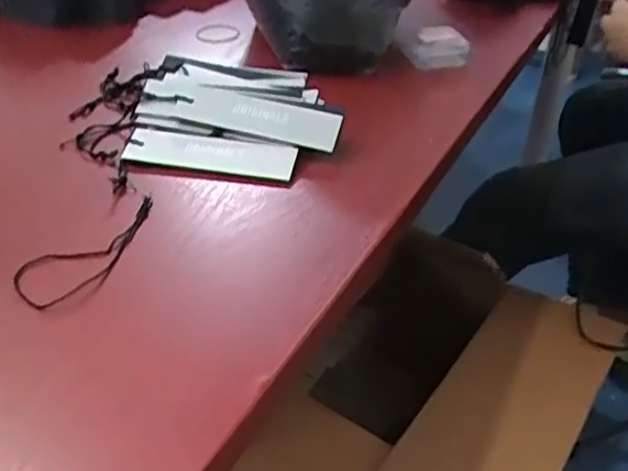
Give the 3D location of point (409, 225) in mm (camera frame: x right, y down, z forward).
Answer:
(143, -16, 985)

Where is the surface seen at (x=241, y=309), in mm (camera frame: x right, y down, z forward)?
(-65, 66, 589)

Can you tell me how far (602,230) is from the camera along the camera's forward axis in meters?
1.114

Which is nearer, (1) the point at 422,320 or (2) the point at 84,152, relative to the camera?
(2) the point at 84,152

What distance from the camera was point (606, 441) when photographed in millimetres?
1204

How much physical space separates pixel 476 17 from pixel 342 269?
51.5cm

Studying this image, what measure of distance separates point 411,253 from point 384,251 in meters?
0.043

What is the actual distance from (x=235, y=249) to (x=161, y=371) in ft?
0.576

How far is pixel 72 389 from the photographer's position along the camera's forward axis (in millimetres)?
629

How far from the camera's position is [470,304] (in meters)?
1.112

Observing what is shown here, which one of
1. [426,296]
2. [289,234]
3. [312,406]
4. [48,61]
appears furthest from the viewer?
[426,296]

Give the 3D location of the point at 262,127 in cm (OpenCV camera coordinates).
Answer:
(-4.0, -8.3, 50.6)

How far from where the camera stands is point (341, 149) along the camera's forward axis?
1.651 feet

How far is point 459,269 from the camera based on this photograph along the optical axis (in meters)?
1.038

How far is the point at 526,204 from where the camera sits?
1.083 meters

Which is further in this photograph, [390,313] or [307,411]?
[390,313]

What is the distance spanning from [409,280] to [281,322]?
0.528 metres

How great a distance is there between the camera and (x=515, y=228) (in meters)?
1.148

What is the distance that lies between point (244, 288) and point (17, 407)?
0.254m

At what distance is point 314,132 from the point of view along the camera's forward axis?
19.72 inches

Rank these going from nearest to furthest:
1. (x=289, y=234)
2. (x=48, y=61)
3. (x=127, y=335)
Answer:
1. (x=289, y=234)
2. (x=127, y=335)
3. (x=48, y=61)

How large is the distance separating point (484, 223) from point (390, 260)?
0.209 metres

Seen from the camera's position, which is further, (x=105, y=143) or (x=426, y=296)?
(x=426, y=296)
